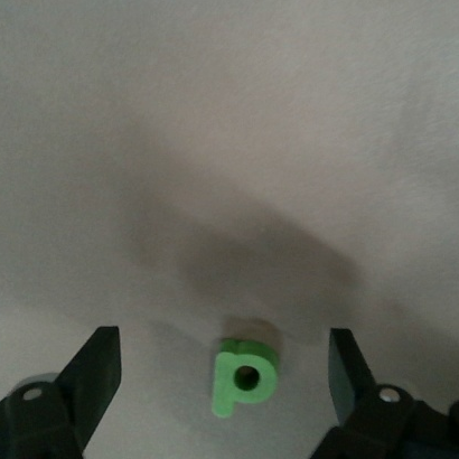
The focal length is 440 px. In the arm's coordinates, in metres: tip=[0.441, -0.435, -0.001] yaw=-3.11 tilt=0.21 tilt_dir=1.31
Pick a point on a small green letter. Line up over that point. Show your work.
Small green letter: pixel (245, 364)
Going straight down, the gripper lands at: (223, 359)
Gap right in the picture: about 0.008 m
Gap up in the picture: about 0.000 m
Picture right, in the arm's axes = (cos(yaw), sin(yaw)) = (cos(-3.11), sin(-3.11)) = (-1.000, -0.032)
Picture up, in the arm's axes = (-sin(yaw), cos(yaw)) = (0.032, -1.000)
Move = gap right * picture right + gap up * picture up = 0.008 * (-1.000, -0.032) + 0.000 * (0.032, -1.000) = (-0.008, 0.000) m
Target = tip + move = (0.441, -0.435) + (-0.008, 0.000) = (0.433, -0.435) m
Length of the move = sqrt((-0.008)^2 + 0.000^2) = 0.008 m
Lined up before the move (within 0.02 m)? 0.008 < 0.02, so yes
